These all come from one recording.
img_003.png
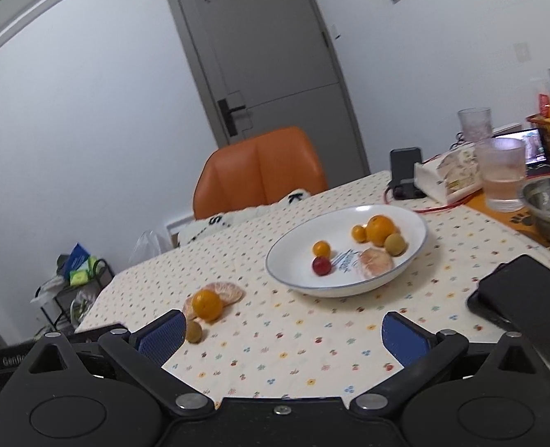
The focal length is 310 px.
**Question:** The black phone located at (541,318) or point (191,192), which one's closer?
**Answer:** black phone located at (541,318)

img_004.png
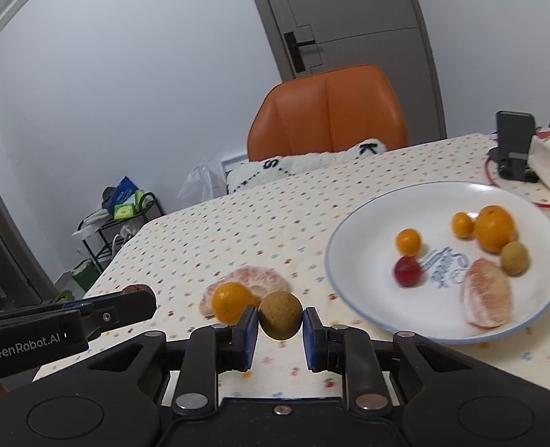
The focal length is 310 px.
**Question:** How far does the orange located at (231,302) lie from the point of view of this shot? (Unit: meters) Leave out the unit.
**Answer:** 0.25

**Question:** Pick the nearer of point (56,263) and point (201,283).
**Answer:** point (201,283)

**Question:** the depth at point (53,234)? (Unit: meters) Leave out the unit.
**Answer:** 2.13

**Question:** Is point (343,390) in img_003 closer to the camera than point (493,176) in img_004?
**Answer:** Yes

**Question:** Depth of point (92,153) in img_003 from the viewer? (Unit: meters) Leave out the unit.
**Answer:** 1.66

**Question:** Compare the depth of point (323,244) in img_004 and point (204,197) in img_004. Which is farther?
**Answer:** point (204,197) in img_004

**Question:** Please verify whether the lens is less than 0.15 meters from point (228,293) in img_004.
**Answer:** No

